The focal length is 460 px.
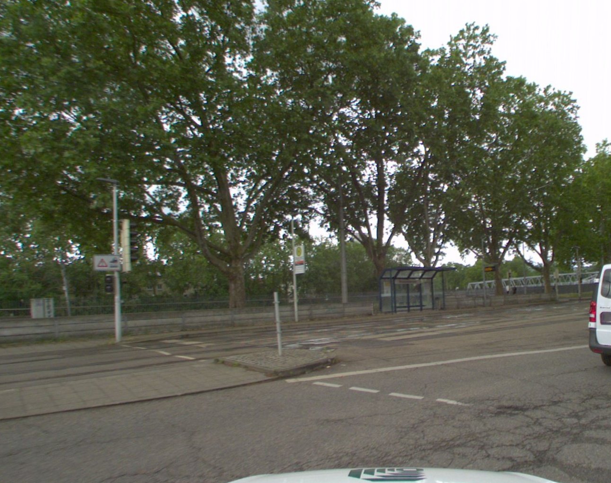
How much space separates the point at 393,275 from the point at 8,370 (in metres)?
20.1

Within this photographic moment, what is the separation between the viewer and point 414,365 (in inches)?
314

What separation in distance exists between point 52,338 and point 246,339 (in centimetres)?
727

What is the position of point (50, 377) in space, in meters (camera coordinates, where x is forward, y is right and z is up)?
(8.42, -4.23, -2.32)

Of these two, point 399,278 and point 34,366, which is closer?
point 34,366

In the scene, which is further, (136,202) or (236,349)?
(136,202)

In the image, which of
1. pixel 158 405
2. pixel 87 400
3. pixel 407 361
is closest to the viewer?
pixel 158 405

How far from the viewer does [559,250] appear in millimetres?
56171

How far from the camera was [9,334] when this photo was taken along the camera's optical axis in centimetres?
1595

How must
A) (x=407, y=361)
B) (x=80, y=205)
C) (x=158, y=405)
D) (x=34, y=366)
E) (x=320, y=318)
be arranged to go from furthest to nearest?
(x=80, y=205), (x=320, y=318), (x=34, y=366), (x=407, y=361), (x=158, y=405)

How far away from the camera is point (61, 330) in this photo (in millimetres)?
16715

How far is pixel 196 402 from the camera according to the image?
6044 mm

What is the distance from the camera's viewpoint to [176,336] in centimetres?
1598

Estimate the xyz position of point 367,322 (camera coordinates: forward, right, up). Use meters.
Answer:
(18.54, 2.64, -3.29)

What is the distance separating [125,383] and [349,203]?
2778 centimetres

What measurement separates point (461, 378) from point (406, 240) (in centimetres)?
3974

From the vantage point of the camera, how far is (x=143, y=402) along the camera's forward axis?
624 centimetres

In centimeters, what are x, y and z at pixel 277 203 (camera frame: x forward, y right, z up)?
(2885, -140, 219)

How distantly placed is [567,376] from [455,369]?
1777mm

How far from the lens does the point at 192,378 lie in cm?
742

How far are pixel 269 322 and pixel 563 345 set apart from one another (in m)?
13.7

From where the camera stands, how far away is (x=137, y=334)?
16.8 metres

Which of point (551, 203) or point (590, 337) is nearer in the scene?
point (590, 337)
